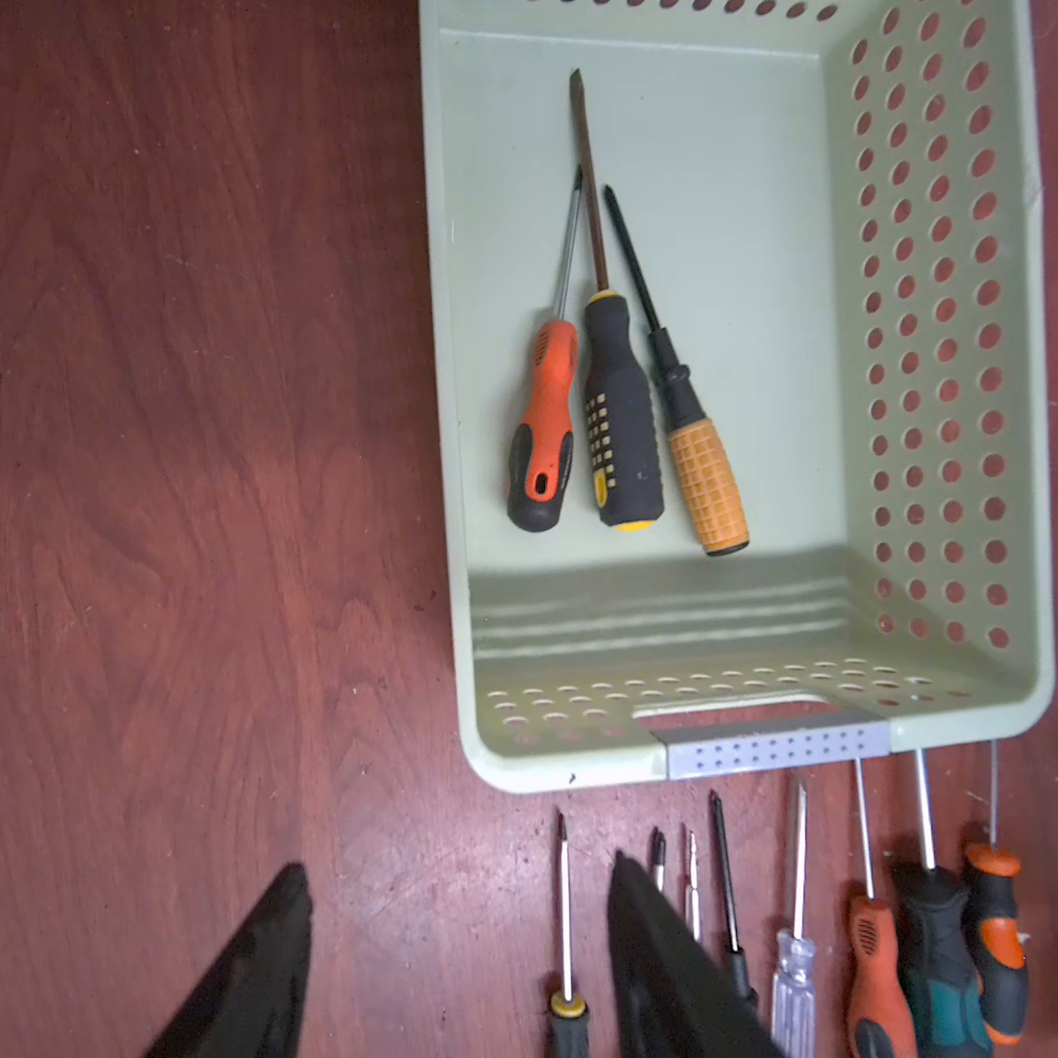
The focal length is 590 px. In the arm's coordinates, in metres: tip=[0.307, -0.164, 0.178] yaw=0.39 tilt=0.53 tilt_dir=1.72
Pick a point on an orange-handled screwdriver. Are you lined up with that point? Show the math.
Orange-handled screwdriver: at (880, 1019)
Going straight down, the gripper lands at: (415, 675)
Gap right in the picture ≈ 0.210 m
Gap up in the picture ≈ -0.149 m
Picture right, in the arm's axes = (cos(yaw), sin(yaw)) = (cos(0.39), sin(0.39)) = (0.925, 0.380)
Picture up, in the arm's axes = (-sin(yaw), cos(yaw)) = (-0.380, 0.925)
Move = gap right · picture right + gap up · picture up = 0.210 · (0.925, 0.380) + (-0.149) · (-0.380, 0.925) = (0.251, -0.058) m
New position = tip + move = (0.307, -0.164) + (0.251, -0.058) = (0.558, -0.222) m
Length of the move = √(0.251² + (-0.058)²) = 0.258 m
Lined up (within 0.02 m)? 0.258 ≥ 0.02, so no
